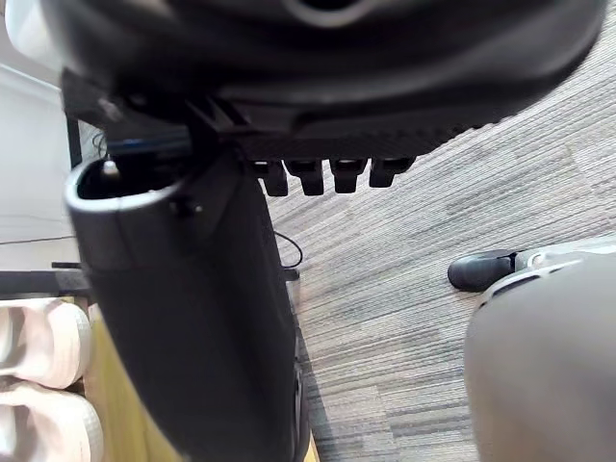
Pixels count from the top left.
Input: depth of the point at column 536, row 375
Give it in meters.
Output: 0.114 meters
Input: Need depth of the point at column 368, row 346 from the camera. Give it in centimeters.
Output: 62.3 centimeters
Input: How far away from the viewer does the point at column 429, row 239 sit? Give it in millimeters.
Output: 578 millimeters
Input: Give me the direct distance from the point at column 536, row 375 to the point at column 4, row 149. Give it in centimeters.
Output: 160.3 centimeters
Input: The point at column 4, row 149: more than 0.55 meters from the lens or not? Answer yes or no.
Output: yes
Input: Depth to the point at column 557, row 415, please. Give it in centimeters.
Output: 10.4 centimeters
